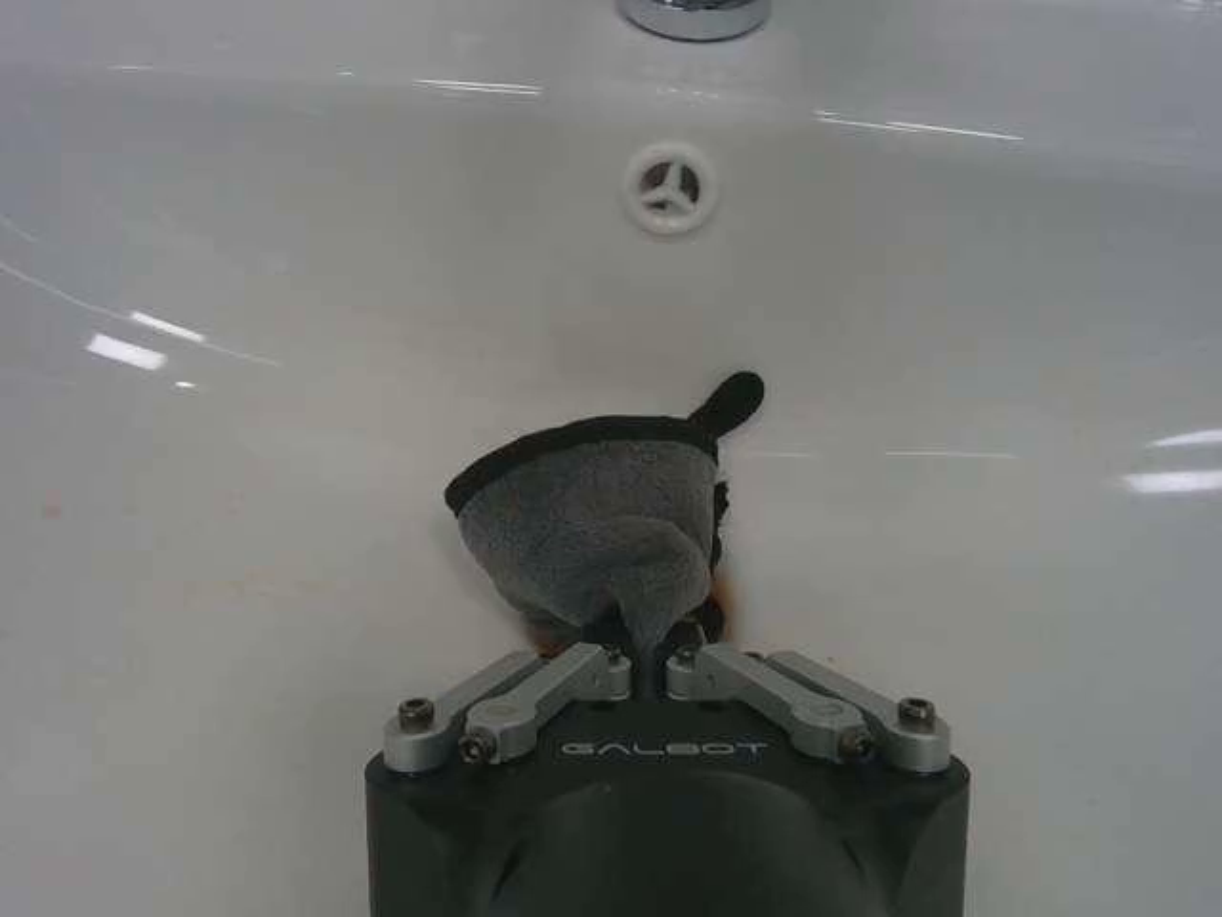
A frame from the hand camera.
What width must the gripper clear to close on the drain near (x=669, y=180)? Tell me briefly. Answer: About 2.7 cm, judging by the image.
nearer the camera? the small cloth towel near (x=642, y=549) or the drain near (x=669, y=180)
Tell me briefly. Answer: It's the small cloth towel.
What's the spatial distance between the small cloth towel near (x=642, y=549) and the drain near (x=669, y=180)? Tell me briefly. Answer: About 10.7 cm apart.
